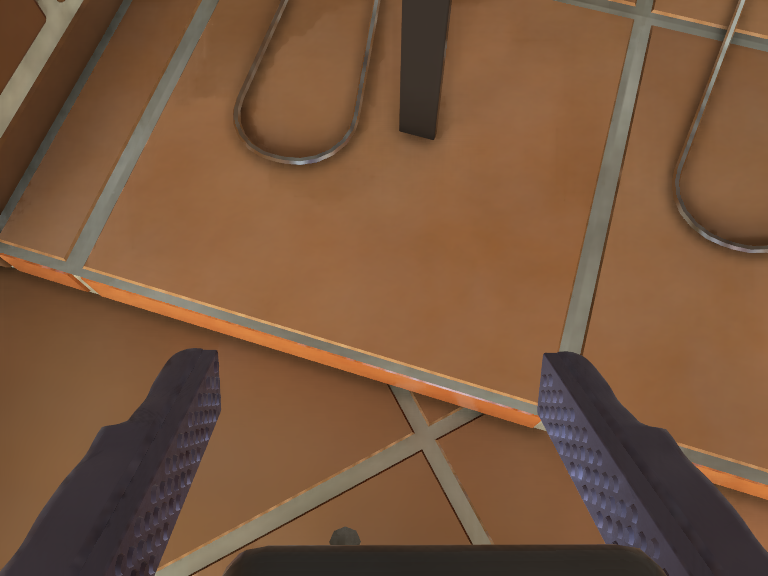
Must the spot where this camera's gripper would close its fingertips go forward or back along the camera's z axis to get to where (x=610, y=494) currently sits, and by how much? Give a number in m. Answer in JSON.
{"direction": "back", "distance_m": 0.046}

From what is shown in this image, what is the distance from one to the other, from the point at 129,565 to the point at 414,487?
0.247 m

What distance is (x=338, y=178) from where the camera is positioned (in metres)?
0.355

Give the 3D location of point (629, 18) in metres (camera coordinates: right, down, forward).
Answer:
(0.142, -0.156, 0.392)

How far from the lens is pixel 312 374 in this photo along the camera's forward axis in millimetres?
354

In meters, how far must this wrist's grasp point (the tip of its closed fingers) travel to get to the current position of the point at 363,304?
0.164

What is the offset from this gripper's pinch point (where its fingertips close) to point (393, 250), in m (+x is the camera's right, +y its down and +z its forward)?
(0.005, -0.042, 0.173)

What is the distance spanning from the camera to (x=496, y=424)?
343 millimetres

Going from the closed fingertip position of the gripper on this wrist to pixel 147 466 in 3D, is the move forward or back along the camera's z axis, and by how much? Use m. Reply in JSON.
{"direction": "back", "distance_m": 0.053}

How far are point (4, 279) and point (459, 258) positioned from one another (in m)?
0.251

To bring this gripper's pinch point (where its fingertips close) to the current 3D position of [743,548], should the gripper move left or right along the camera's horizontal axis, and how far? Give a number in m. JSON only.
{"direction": "right", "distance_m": 0.052}

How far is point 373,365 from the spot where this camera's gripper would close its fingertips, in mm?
154

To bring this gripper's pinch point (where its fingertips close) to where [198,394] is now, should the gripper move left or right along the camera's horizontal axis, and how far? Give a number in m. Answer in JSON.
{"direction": "left", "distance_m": 0.038}

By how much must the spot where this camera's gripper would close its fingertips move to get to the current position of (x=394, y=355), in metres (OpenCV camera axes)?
(0.006, 0.009, 0.154)

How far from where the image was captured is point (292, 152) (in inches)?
14.21

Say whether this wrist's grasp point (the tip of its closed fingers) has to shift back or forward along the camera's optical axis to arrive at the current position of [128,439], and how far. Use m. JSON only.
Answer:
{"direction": "back", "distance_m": 0.047}

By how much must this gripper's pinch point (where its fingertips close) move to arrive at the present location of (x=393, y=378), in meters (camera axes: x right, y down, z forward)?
(0.005, 0.021, 0.166)

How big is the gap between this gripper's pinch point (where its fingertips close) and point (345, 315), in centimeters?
16.2

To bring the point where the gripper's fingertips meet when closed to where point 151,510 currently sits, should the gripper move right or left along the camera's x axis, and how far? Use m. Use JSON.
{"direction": "left", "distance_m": 0.037}

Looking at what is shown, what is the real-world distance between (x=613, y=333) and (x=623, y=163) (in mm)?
95
